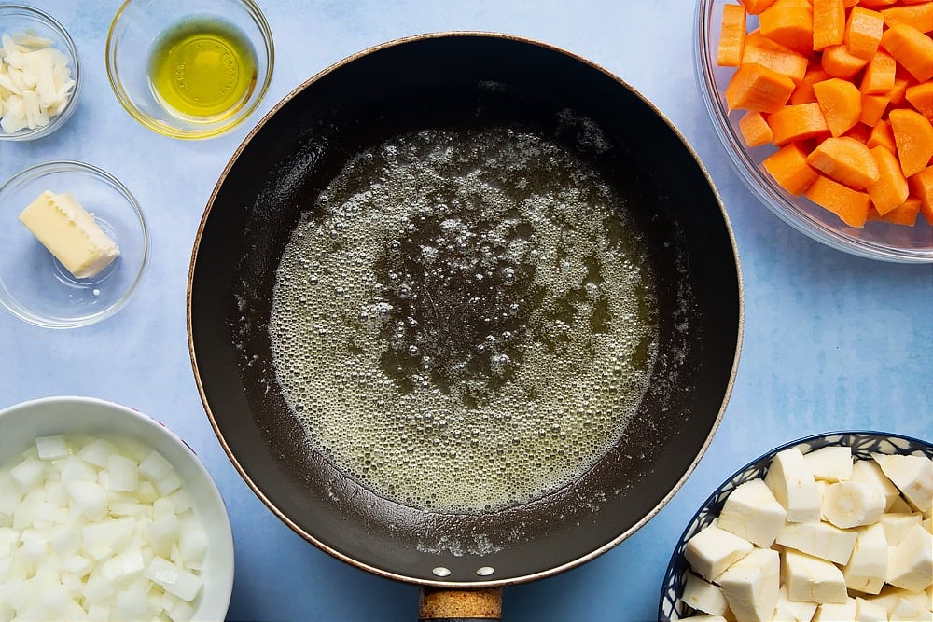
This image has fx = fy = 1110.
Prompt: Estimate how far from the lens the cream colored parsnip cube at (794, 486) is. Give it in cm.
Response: 53.2cm

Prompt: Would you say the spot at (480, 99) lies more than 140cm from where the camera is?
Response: no

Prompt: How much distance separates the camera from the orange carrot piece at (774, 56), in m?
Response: 0.562m

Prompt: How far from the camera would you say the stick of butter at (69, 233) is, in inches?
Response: 22.5in

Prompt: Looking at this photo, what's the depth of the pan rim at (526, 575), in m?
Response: 0.518m

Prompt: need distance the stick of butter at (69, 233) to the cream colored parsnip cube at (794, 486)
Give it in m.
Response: 0.386m

